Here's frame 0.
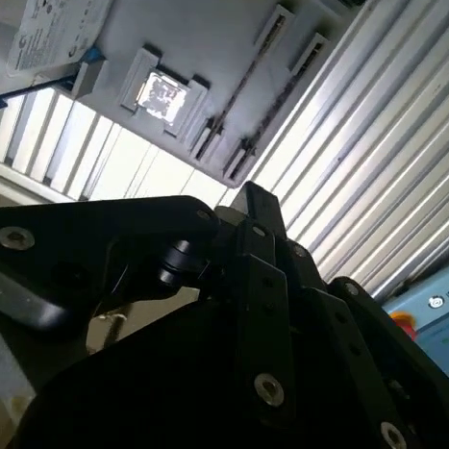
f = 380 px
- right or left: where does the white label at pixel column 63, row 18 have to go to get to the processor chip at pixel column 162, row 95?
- right
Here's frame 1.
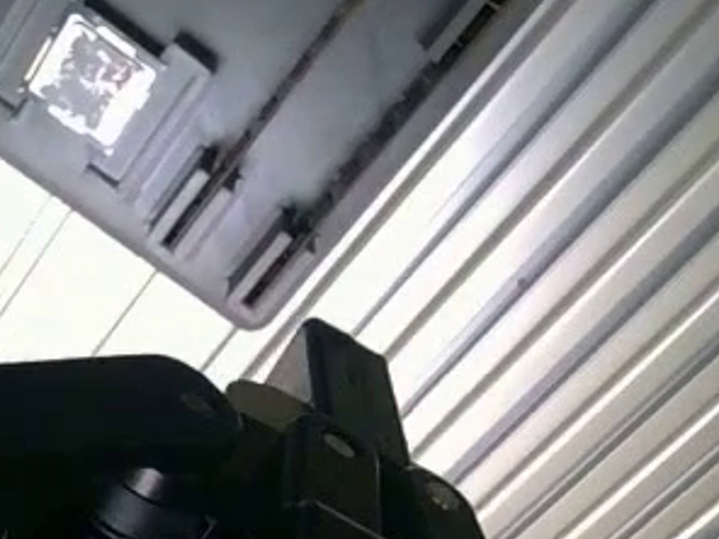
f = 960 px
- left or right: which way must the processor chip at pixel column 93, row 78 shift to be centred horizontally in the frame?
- right
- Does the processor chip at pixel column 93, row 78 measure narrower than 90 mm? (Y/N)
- Y
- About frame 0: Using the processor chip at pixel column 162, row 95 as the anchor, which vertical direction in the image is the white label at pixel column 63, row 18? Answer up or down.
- up
